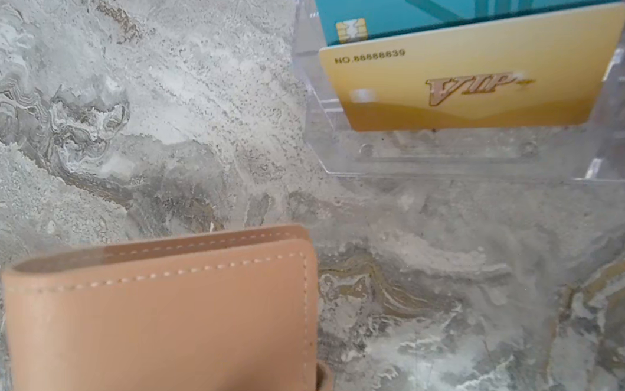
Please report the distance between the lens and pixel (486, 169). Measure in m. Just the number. 0.177
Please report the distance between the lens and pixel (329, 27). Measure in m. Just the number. 0.158
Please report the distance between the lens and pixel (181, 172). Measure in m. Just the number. 0.240
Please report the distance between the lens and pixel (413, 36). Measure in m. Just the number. 0.140
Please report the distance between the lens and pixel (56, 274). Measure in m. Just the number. 0.072
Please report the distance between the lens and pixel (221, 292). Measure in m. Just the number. 0.086
